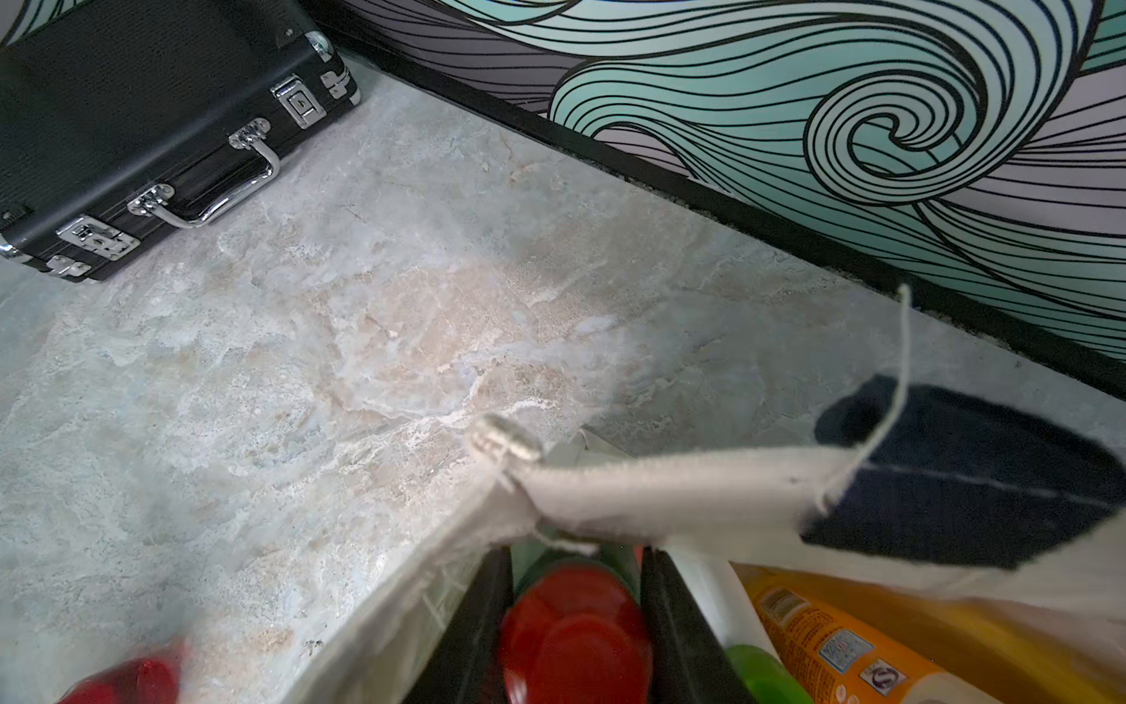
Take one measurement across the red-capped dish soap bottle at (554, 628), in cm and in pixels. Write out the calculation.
Physical size ≈ 2.6 cm
Edges: (501, 628), (645, 628)
Size in the image = 645 - 501 = 144 px
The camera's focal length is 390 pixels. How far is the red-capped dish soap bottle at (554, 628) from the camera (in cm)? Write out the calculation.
Depth = focal length × physical size / size in the image = 390 × 2.6 / 144 = 7.0 cm
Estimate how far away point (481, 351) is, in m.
0.33
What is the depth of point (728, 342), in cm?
31.9
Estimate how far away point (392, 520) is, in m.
0.30
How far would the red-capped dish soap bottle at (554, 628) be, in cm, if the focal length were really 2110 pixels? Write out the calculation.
Depth = focal length × physical size / size in the image = 2110 × 2.6 / 144 = 38.1 cm
